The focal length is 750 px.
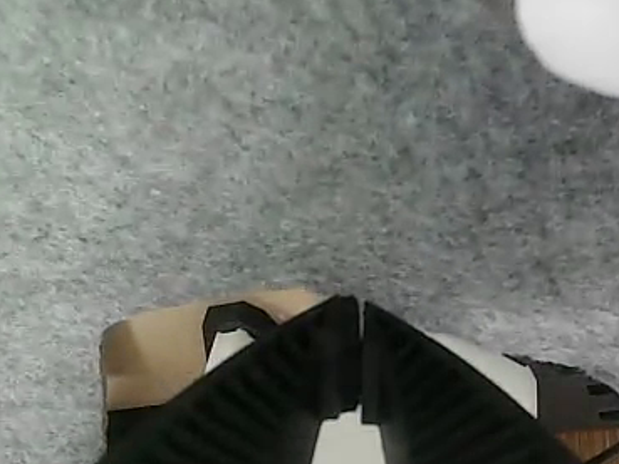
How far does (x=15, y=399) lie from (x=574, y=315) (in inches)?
7.43

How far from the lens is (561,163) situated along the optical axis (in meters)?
0.152

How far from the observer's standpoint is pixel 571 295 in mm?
174

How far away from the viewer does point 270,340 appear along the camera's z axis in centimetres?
12.0

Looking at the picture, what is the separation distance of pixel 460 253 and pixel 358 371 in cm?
6.5

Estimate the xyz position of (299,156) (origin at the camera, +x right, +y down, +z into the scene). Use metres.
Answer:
(-0.002, -0.017, 0.173)

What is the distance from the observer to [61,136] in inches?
7.34

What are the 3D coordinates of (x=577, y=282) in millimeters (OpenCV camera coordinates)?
(62, 12, 170)

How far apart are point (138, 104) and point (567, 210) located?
97 mm

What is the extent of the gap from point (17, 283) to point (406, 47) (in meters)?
0.147

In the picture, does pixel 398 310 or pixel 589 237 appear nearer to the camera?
pixel 589 237

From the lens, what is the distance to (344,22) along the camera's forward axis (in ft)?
0.476

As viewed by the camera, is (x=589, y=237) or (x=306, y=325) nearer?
(x=306, y=325)

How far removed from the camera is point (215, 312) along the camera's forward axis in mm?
237

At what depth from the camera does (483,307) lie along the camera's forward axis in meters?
0.194

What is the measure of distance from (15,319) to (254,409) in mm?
163

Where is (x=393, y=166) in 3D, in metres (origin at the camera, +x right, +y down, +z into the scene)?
(0.019, -0.015, 0.168)

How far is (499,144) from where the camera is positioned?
0.155 metres

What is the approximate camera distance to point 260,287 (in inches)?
8.39

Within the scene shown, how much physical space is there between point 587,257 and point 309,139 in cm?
6.8

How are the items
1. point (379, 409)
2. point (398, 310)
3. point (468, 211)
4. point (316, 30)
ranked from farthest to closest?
point (398, 310), point (468, 211), point (316, 30), point (379, 409)

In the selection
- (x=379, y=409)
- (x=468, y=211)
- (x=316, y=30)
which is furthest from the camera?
(x=468, y=211)

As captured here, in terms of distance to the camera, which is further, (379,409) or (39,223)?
(39,223)
